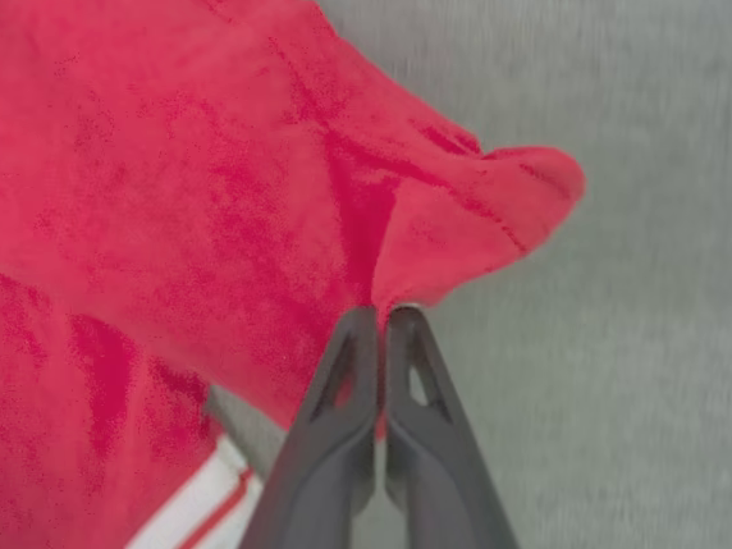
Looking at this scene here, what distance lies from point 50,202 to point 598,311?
0.15 meters

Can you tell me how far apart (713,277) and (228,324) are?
13.2 centimetres

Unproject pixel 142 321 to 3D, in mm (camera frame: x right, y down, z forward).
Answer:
(-57, 12, 164)

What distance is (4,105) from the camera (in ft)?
0.52

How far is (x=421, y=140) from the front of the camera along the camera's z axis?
5.95 inches

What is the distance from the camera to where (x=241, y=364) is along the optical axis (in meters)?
0.17

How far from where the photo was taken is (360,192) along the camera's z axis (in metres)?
0.15

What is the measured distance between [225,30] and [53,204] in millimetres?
63

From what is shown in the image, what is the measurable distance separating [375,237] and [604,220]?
0.07 meters

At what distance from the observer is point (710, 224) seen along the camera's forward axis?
17.3 cm

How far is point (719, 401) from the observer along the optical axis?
180mm

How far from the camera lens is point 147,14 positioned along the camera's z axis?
0.16m

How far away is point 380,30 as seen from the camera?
6.56 inches

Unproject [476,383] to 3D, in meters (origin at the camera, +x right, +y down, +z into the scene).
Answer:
(0.031, 0.030, 0.179)

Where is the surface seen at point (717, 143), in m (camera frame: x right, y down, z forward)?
(0.097, -0.036, 0.171)

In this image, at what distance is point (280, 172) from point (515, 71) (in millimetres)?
70

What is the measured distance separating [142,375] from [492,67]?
0.12 m

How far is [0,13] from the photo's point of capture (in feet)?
0.52
